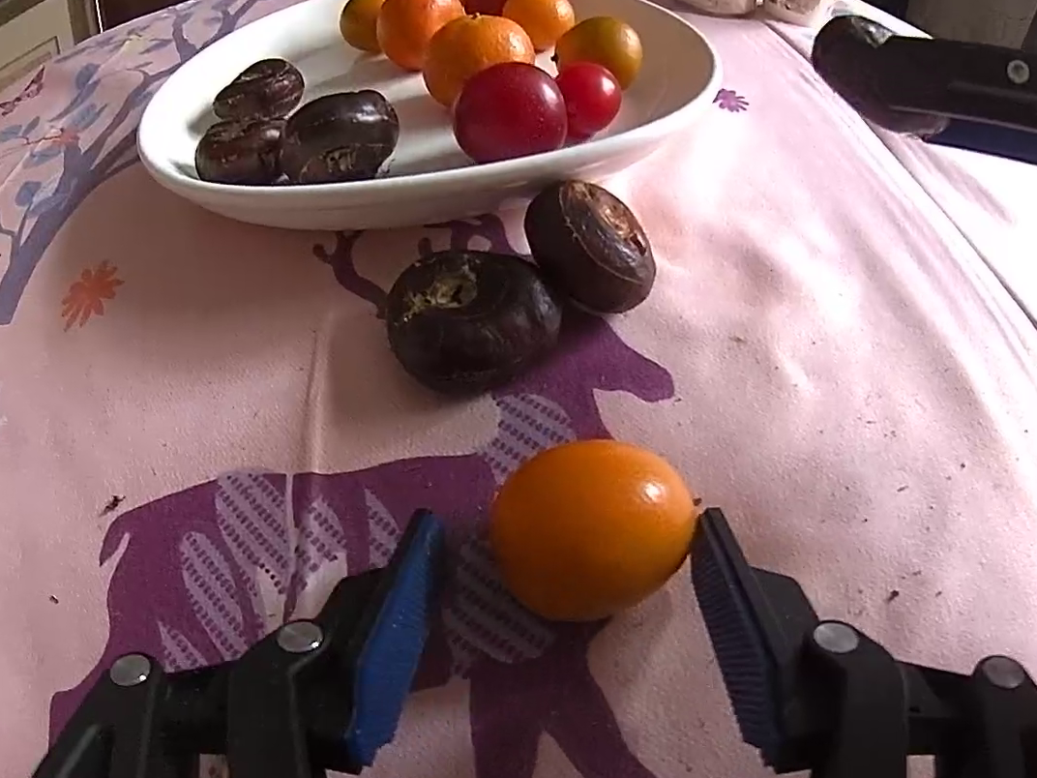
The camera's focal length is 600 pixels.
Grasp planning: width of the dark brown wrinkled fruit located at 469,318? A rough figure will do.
Approx. 0.05 m

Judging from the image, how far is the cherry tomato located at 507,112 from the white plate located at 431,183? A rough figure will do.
Approx. 0.05 m

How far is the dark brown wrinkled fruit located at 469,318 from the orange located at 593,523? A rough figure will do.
Approx. 0.07 m

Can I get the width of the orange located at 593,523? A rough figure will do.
Approx. 0.04 m

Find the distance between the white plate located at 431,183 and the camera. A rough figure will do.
Approx. 0.15 m

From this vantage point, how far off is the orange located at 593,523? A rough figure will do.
Approx. 0.10 m

